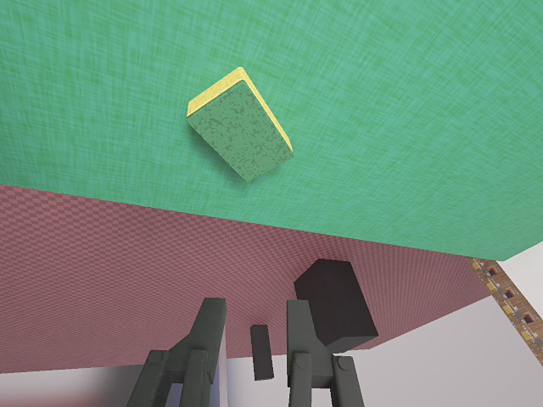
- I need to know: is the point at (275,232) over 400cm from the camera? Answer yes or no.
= No
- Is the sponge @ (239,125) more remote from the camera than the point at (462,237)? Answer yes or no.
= No
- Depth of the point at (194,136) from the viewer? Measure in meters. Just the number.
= 0.273
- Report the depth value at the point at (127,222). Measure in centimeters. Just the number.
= 148.6
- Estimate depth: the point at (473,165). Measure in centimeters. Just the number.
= 37.4
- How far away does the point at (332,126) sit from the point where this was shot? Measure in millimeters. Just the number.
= 289
